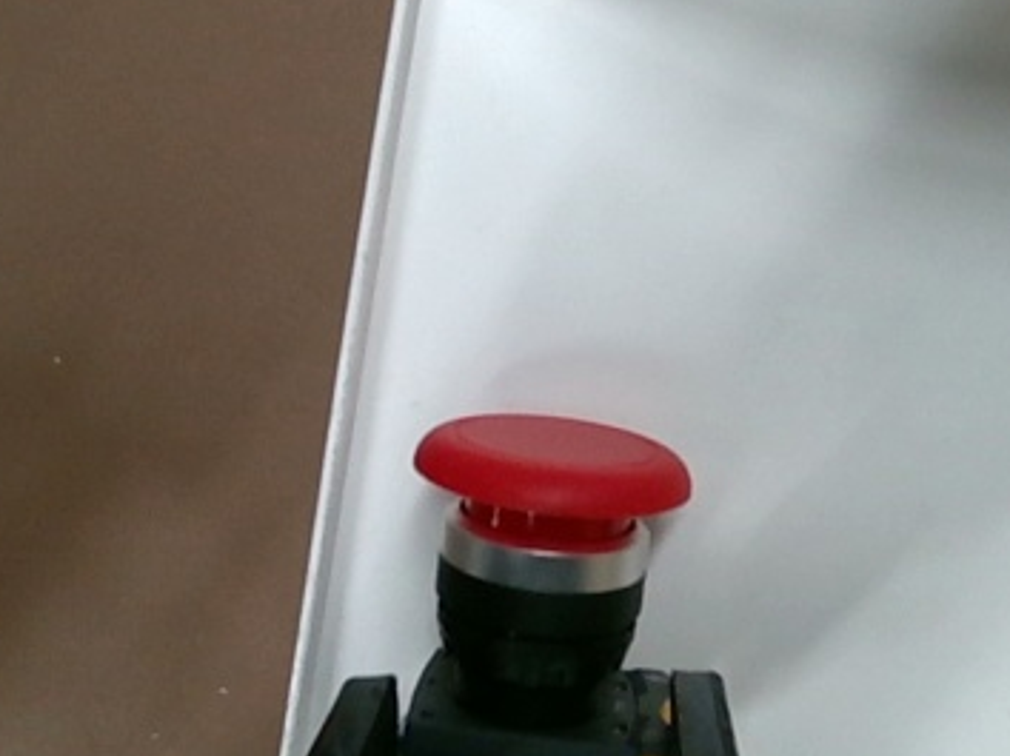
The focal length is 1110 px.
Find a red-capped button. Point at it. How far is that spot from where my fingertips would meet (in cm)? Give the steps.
Where the fingertips would meet: at (530, 731), depth ~ 16.4 cm
Red-capped button: at (569, 483), depth ~ 14.6 cm
Ahead = object depth - fingertip depth = 14.6 - 16.4 = -1.8 cm
Right of the fingertips ~ 0.6 cm
Down from the fingertips ~ -3.9 cm
Straight-line distance = sqrt(ahead**2 + right**2 + down**2) = sqrt((-1.8)**2 + 0.6**2 + (-3.9)**2) = 4.3 cm
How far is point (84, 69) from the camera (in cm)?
31.5
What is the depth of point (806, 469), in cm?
18.4
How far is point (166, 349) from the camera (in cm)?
32.2
